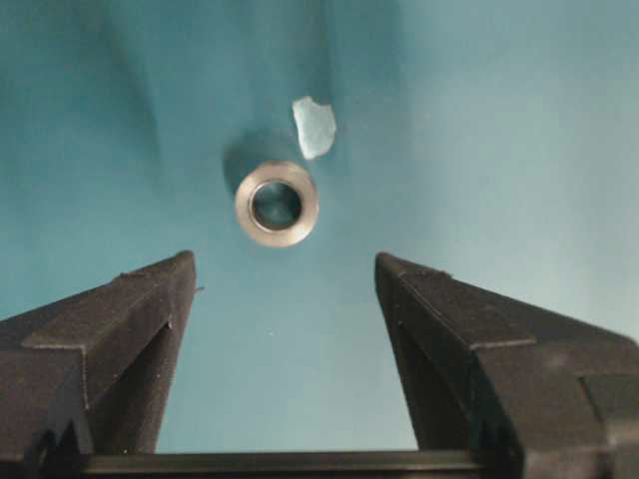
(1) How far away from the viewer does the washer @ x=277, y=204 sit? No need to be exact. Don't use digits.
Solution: one hundred ninety-two millimetres
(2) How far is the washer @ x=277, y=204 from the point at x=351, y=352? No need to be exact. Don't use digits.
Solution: fifty-four millimetres
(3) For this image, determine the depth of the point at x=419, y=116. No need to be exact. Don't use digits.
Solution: one hundred eighty-three millimetres
